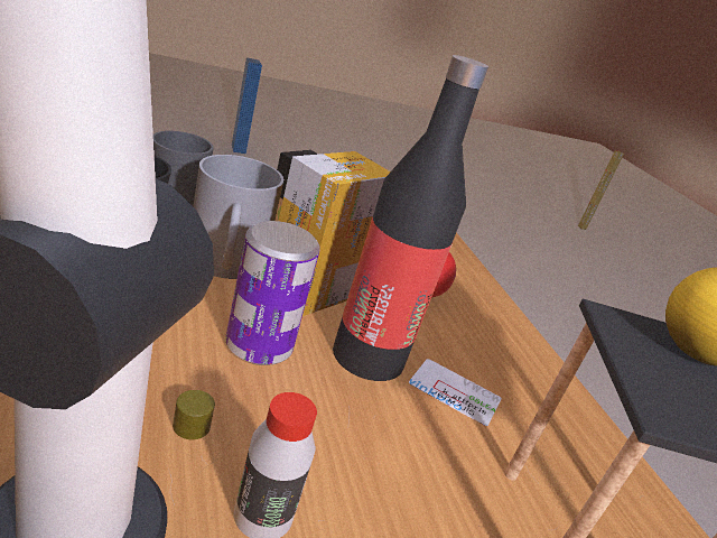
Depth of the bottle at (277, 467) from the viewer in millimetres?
373 millimetres.
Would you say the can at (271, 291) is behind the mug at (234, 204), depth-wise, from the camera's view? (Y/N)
N.
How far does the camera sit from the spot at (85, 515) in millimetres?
309 millimetres.
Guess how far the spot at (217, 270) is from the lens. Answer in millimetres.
666 millimetres.
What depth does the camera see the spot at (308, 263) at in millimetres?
517 millimetres.
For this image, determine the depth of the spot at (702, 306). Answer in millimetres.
384 millimetres.
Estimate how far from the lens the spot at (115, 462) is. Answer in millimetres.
303 millimetres.
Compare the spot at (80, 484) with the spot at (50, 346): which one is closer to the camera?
The spot at (50, 346).
